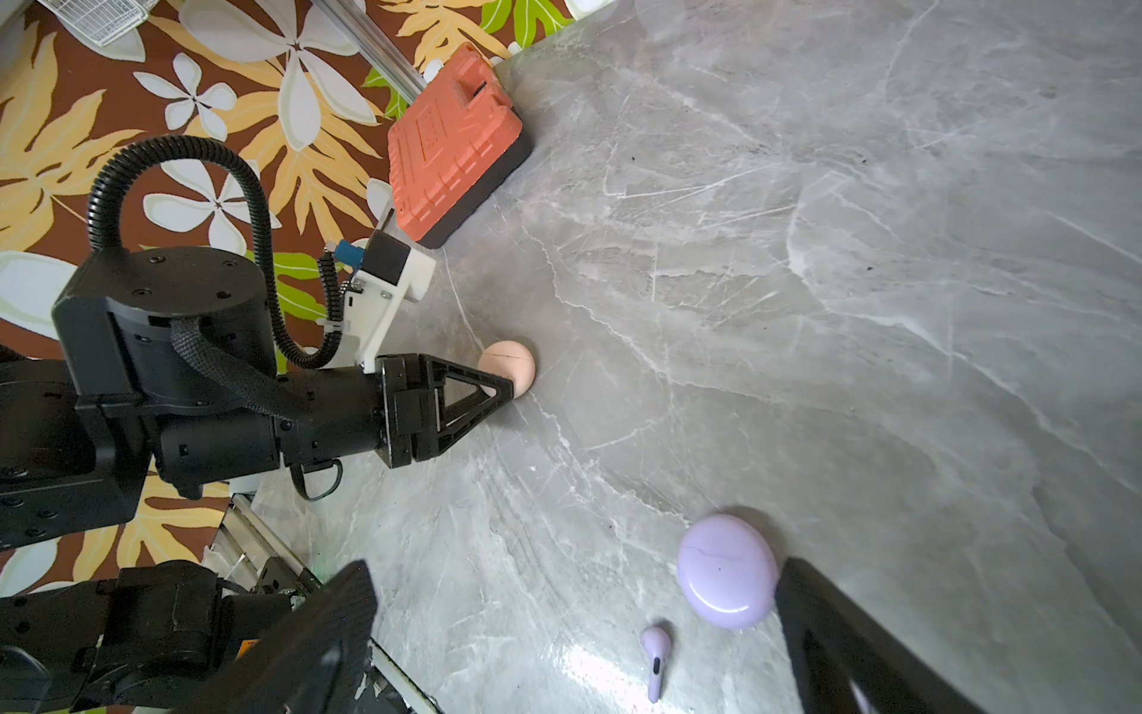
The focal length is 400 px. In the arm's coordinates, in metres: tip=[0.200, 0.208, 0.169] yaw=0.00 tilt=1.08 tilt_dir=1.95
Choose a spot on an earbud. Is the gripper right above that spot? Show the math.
Earbud: at (656, 641)
Where the gripper would land: (731, 589)
Error right in the image ≈ -0.046 m
Error up in the image ≈ -0.023 m
Image right, in the arm's axes = (cos(yaw), sin(yaw)) = (cos(0.00), sin(0.00)) = (1.000, 0.000)
Image up, in the arm's axes = (-sin(yaw), cos(yaw)) = (0.000, 1.000)
Move = error right × image right + error up × image up = -0.046 × (1.000, 0.000) + (-0.023) × (0.000, 1.000) = (-0.046, -0.023) m
Target = tip + move = (0.200, 0.208) + (-0.046, -0.023) = (0.154, 0.185) m
Distance to move = √((-0.046)² + (-0.023)²) = 0.051 m
Lined up (within 0.02 m)? 0.051 ≥ 0.02, so no
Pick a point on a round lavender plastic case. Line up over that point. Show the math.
Round lavender plastic case: at (727, 566)
Where the gripper would land: (731, 589)
Error right in the image ≈ 0.000 m
Error up in the image ≈ 0.010 m
Image right, in the arm's axes = (cos(yaw), sin(yaw)) = (cos(0.00), sin(0.00)) = (1.000, 0.000)
Image up, in the arm's axes = (-sin(yaw), cos(yaw)) = (0.000, 1.000)
Move = error right × image right + error up × image up = 0.000 × (1.000, 0.000) + 0.010 × (0.000, 1.000) = (0.000, 0.010) m
Target = tip + move = (0.200, 0.208) + (0.000, 0.010) = (0.200, 0.218) m
Distance to move = √(0.000² + 0.010²) = 0.010 m
Lined up before moving (within 0.02 m)? 0.010 < 0.02, so yes
